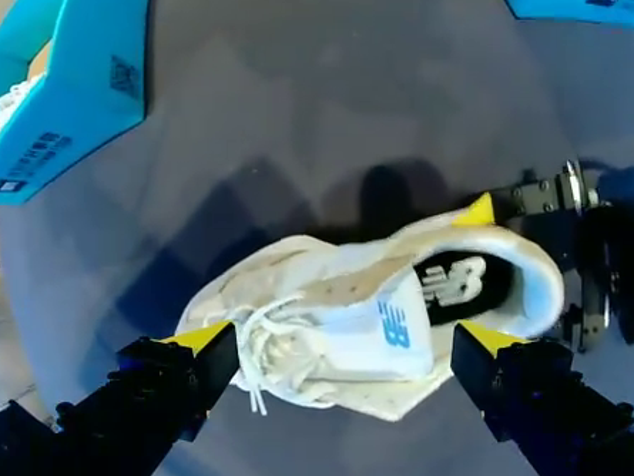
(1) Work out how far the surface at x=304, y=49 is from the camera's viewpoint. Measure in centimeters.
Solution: It's roughly 23.6 centimeters from the lens.
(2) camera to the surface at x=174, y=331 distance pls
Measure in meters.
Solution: 0.289 meters or so.
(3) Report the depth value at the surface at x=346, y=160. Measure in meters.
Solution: Roughly 0.241 meters from the viewpoint.
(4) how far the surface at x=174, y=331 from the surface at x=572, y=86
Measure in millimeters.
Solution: Just about 491 millimeters.
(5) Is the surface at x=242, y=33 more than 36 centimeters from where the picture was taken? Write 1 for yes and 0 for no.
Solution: 0
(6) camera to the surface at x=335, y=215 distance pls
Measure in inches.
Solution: I'd say 9.7 inches.
